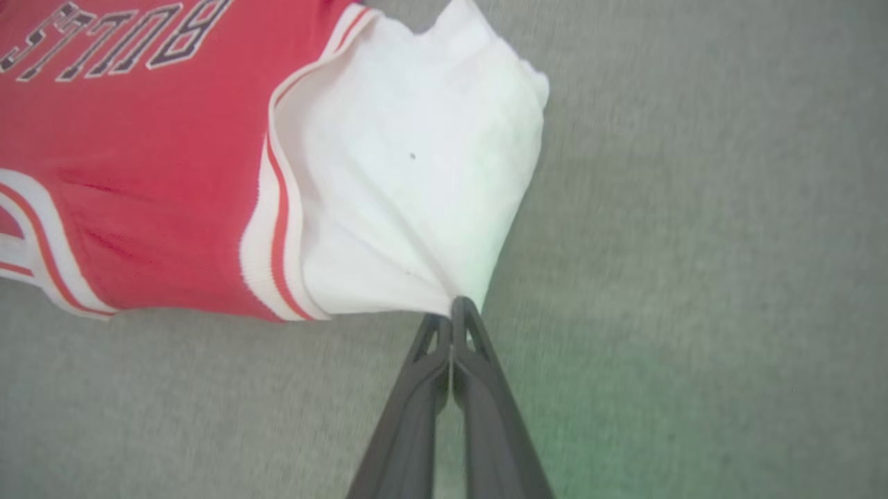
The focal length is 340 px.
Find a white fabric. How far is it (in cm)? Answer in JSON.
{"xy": [408, 123], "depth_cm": 14.9}
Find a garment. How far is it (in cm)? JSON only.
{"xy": [205, 186], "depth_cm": 14.9}
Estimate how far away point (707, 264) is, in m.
0.14
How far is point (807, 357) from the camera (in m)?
0.12
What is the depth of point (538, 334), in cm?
13.6
